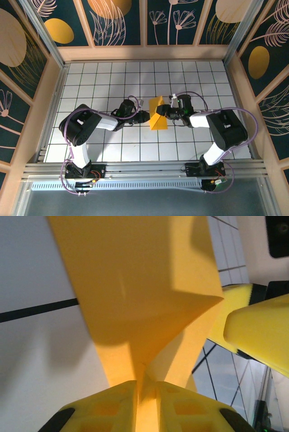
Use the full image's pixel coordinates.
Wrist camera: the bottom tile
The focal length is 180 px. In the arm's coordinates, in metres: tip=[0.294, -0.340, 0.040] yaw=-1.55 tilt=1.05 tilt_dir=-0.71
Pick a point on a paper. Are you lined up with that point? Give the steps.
Paper: at (136, 284)
Spot straight below the gripper: (110, 386)
Offset right in the image ≈ 0.016 m
Offset up in the image ≈ 0.075 m
Image right, in the arm's axes = (cos(yaw), sin(yaw)) = (cos(-1.55), sin(-1.55)) = (0.021, -1.000)
Image up, in the arm's axes = (-sin(yaw), cos(yaw)) = (1.000, 0.021)
Move = offset right · image right + offset up · image up = 0.016 · (0.021, -1.000) + 0.075 · (1.000, 0.021) = (0.075, -0.014) m
New position = tip + move = (0.294, -0.340) + (0.075, -0.014) = (0.369, -0.354) m
Length of the move = √(0.075² + (-0.014)²) = 0.076 m
Lined up (within 0.02 m)? 0.076 ≥ 0.02, so no
